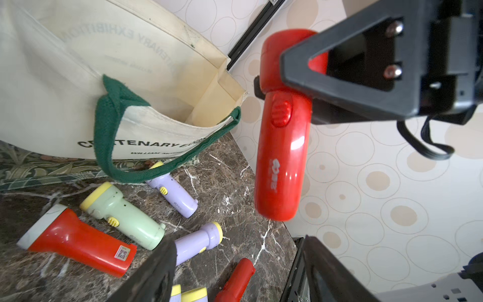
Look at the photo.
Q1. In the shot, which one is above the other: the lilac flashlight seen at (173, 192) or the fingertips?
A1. The lilac flashlight seen at (173, 192)

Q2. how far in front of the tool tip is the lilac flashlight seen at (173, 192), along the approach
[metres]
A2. 0.200m

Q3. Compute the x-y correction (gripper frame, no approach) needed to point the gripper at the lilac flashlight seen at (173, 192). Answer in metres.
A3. Left 0.129m, down 0.130m

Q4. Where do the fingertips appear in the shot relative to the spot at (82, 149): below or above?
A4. Below

